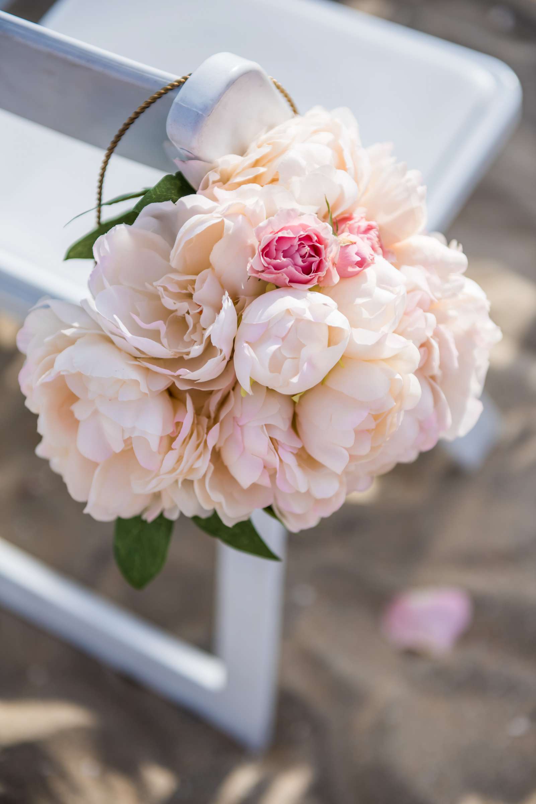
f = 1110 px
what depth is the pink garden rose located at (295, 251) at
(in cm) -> About 59.0cm
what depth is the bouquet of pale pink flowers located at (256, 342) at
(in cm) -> About 58.4cm
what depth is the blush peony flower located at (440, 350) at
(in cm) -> About 64.7cm
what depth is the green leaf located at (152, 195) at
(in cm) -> About 64.7cm
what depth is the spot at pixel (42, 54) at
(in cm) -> About 68.5cm
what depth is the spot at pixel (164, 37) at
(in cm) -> About 95.3cm
